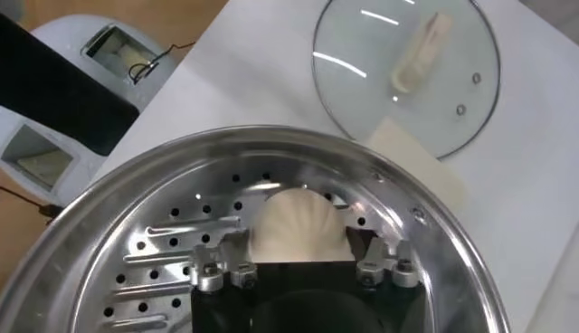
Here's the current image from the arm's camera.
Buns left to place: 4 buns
In this image, is pixel (330,93) over 90 cm away from the camera? (yes/no) No.
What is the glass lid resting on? The glass lid is on the white table.
What's the distance from my viewpoint to pixel (54,246), in cm? Reply in plain English. The distance from the camera to pixel (54,246) is 16.7 cm.
What is the true 3D distance from pixel (383,92) to pixel (503,164), in cm? Reply in plain English. The direct distance between pixel (383,92) and pixel (503,164) works out to 20.6 cm.
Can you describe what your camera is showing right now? A gripper holds a pale bun over a perforated metal steamer, with a glass lid lying on a white table and part of some white and black equipment at the left.
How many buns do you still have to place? I have 4 buns left to place.
